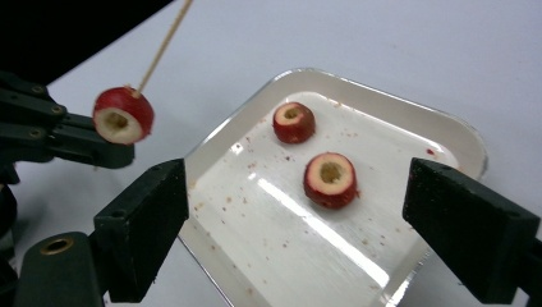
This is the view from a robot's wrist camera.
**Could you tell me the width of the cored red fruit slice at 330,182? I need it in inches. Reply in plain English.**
Approximately 1.1 inches.

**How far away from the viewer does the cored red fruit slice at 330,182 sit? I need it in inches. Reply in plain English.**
It's about 5.9 inches away.

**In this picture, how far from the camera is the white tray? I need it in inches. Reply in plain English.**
It's roughly 6.0 inches from the lens.

